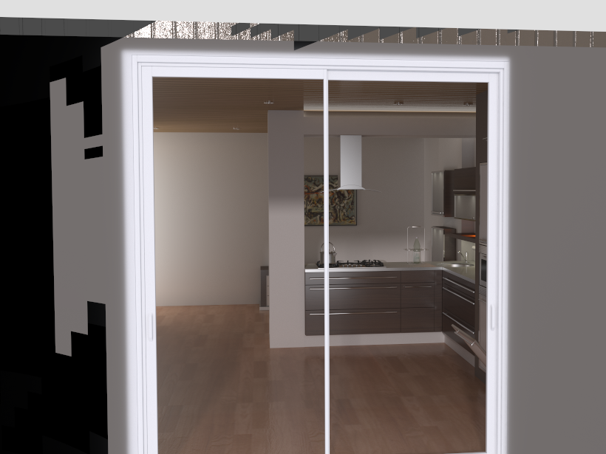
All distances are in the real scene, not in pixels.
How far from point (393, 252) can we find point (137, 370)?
7009 mm

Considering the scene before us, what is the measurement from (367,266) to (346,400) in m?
2.20

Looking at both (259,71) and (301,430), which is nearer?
(259,71)

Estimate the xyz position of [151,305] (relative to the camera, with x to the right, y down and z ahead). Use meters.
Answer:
(-0.91, 0.48, 4.00)

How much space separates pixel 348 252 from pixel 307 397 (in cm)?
494

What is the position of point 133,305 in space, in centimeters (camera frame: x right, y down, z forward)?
(-101, 47, 396)

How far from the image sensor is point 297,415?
526cm

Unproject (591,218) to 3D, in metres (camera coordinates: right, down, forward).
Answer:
(1.85, -0.06, 4.12)

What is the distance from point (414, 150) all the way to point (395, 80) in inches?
258

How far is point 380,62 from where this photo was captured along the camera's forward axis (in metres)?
3.98

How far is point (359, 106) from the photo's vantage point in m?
7.04

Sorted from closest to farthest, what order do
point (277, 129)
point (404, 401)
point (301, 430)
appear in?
point (301, 430)
point (404, 401)
point (277, 129)

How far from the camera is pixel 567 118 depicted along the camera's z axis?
4077 mm

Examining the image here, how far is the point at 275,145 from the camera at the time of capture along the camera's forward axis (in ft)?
24.3

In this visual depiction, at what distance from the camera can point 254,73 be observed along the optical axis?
13.0 ft

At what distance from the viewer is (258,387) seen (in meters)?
6.04

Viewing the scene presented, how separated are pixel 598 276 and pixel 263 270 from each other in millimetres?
6254

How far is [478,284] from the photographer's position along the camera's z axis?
6.15 metres

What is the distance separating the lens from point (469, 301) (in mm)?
6449

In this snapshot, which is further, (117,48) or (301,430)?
(301,430)

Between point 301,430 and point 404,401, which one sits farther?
point 404,401

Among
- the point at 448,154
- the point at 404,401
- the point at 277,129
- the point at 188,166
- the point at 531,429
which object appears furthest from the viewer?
the point at 188,166

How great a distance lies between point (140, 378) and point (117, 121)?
5.04 ft
